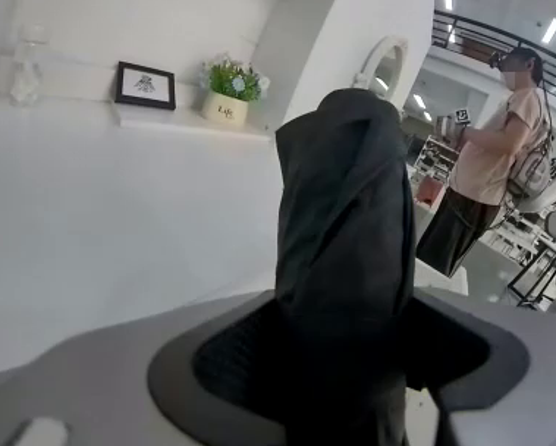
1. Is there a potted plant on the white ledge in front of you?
Yes, a potted plant with green leaves and pale flowers is on the ledge.
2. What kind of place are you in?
You are in a bright indoor space with white walls and furniture, which opens onto a larger room like a workshop or lab.
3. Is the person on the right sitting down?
No, the person on the right is standing.
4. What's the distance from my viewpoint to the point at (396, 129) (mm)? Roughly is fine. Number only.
93
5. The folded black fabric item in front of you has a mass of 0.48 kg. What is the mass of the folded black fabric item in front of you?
The folded black fabric item has a mass of 0.48 kg.
